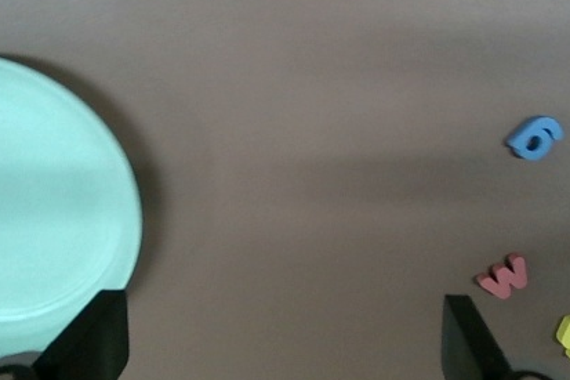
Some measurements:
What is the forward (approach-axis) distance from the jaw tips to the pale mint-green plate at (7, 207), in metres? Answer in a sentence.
The gripper's remaining advance to be level with the pale mint-green plate at (7, 207) is 0.177 metres.

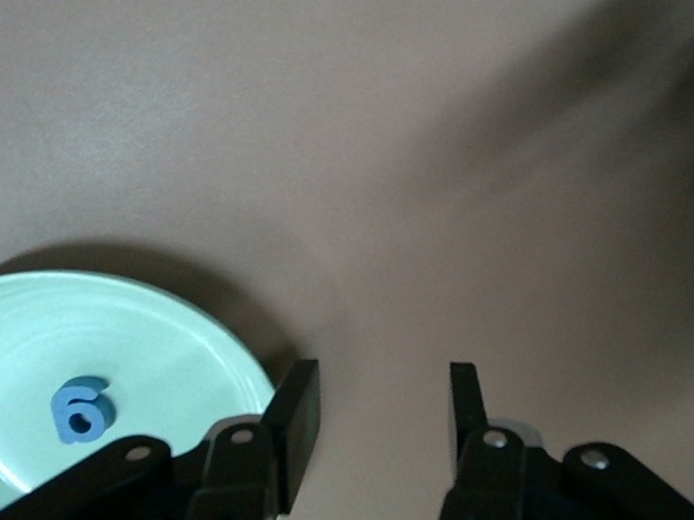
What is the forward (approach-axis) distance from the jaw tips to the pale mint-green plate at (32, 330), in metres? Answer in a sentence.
The gripper's remaining advance to be level with the pale mint-green plate at (32, 330) is 0.102 metres.

